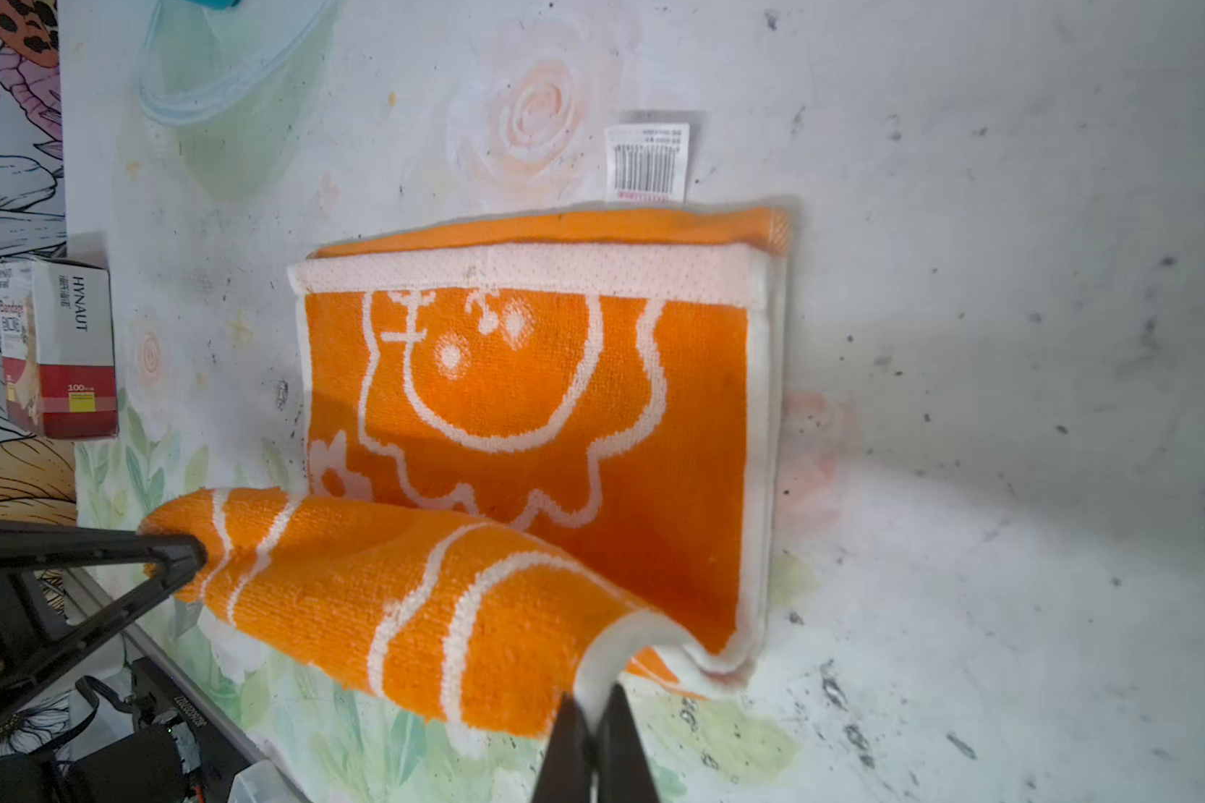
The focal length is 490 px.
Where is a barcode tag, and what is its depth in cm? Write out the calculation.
Location: (648, 149)
Opposite edges: (607, 163), (686, 163)
Apparent size = 686 − 607 = 79 px
True size ≈ 2.9 cm
Distance = focal length × true size ÷ apparent size = 490 × 2.9 ÷ 79 = 18.0 cm
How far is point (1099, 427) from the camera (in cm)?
11.8
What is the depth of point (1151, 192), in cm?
11.1
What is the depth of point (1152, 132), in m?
0.110
